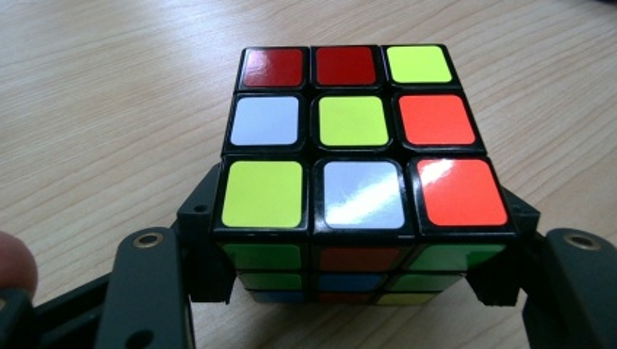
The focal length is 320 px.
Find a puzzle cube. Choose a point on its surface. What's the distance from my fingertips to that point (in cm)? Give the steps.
Where the fingertips would meet: pixel (336, 180), depth ≈ 11.2 cm
Puzzle cube: pixel (357, 146), depth ≈ 6.7 cm
Forward = object depth - fingertip depth = 6.7 - 11.2 = -4.5 cm
Right of the fingertips ≈ 0.0 cm
Down from the fingertips ≈ -0.8 cm
Total distance = sqrt(forward^2 + right^2 + down^2) = sqrt((-4.5)^2 + 0.0^2 + (-0.8)^2) = 4.6 cm
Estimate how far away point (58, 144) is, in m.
0.142
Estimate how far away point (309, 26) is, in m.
0.186
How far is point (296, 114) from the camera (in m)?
0.072
